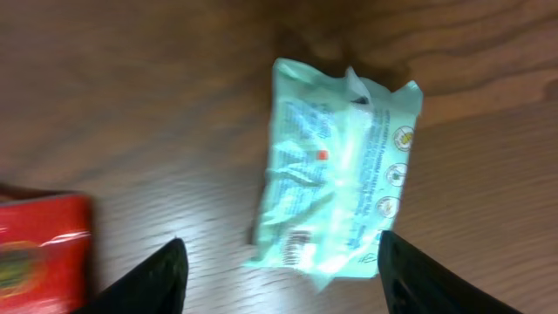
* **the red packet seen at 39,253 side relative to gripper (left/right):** Left
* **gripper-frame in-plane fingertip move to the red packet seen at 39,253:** 13.0 centimeters to the left / 4.2 centimeters down
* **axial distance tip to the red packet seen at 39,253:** 4.5 centimeters
